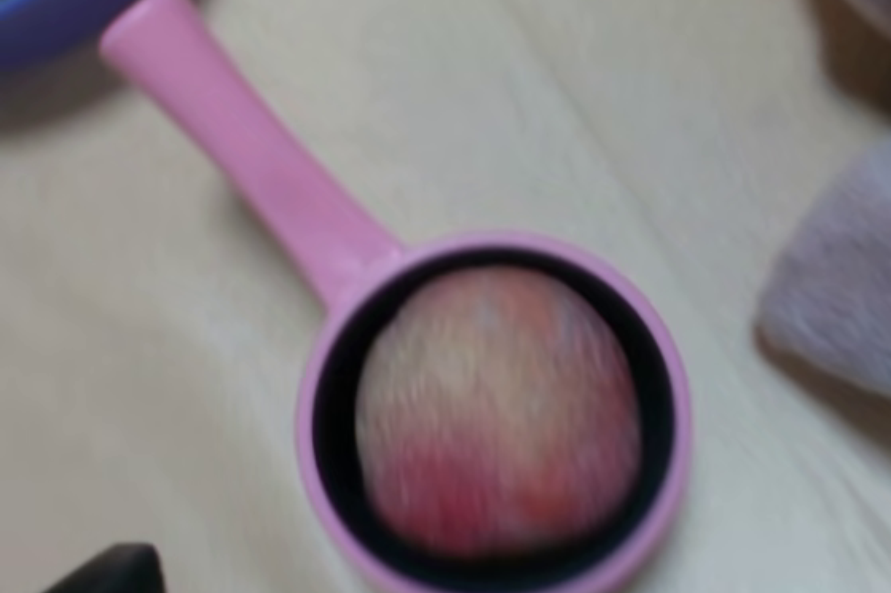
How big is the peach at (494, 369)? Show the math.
Real span ≈ 6.3 cm
Endpoints: (487, 269), (507, 555)
Span in the image = √((507 - 487)² + (555 - 269)²) = 287 px
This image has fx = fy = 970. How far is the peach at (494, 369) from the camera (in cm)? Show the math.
Depth = focal length · real span / span in the image = 970 · 6.3 / 287 = 21.3 cm
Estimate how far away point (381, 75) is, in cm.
26.3
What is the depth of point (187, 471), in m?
0.263
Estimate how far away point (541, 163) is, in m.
0.266
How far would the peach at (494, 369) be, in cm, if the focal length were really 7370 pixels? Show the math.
Depth = focal length · real span / span in the image = 7370 · 6.3 / 287 = 161.8 cm
